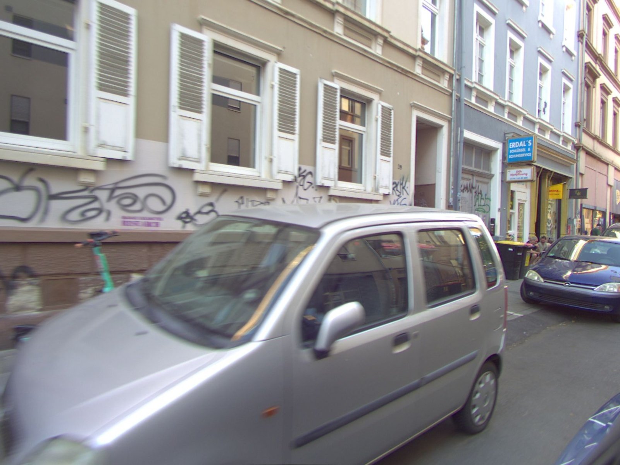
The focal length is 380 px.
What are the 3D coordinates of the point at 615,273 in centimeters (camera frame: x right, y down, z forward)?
(522, 68, 685)

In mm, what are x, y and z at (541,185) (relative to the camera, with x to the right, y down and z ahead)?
(8208, -1596, 14101)

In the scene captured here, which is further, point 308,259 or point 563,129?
point 563,129

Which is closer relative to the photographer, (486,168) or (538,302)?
(538,302)

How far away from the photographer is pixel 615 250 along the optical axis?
313 inches

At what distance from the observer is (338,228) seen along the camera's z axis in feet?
6.18

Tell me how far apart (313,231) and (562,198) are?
17.8 m

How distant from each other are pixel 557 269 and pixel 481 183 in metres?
4.69

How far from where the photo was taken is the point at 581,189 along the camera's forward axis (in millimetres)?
16088

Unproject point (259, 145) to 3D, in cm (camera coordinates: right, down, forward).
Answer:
(-83, -137, 624)

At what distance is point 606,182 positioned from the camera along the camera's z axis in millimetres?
20256

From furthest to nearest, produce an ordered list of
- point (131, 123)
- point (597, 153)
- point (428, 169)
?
point (597, 153)
point (428, 169)
point (131, 123)

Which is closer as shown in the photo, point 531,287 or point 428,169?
point 531,287

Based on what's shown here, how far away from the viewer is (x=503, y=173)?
11.9 m

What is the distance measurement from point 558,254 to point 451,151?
133 inches

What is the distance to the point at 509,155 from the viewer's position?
11934 mm

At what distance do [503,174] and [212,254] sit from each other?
11.8 metres

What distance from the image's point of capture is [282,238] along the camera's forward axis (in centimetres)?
201

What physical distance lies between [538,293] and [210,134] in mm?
6470

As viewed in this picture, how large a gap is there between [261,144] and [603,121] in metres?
20.8

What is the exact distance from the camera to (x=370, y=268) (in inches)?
163

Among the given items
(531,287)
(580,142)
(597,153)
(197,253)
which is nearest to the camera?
(197,253)

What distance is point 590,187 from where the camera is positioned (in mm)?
15928
